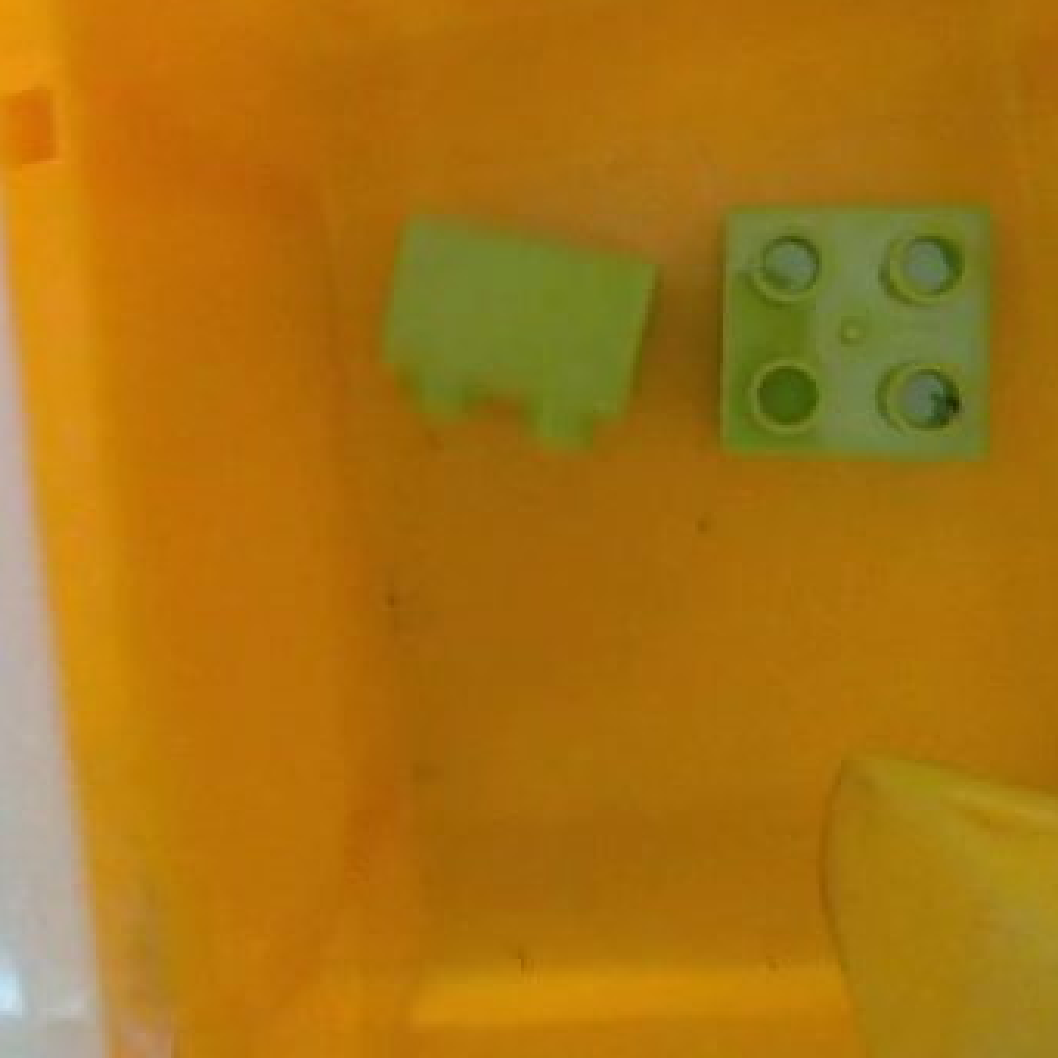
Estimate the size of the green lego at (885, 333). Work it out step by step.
Physical span ~ 3.0 cm
Edges: (728, 330), (989, 335)
Span in pixels = sqrt((989 - 728)**2 + (335 - 330)**2) = 261 px
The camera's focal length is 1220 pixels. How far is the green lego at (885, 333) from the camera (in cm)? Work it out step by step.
Depth = focal length * physical span / span in pixels = 1220 * 3.0 / 261 = 14.0 cm
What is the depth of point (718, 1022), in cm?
16.6
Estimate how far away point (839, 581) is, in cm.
16.9
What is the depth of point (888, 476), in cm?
16.7
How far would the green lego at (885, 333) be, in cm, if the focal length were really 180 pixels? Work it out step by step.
Depth = focal length * physical span / span in pixels = 180 * 3.0 / 261 = 2.1 cm
